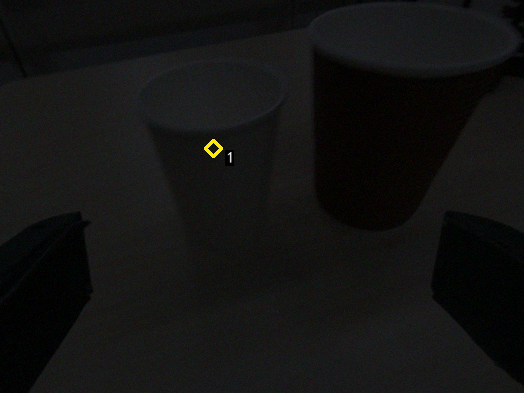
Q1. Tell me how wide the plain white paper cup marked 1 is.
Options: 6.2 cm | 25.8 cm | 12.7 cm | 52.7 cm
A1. 6.2 cm

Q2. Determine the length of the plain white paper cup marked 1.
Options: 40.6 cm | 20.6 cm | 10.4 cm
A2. 10.4 cm

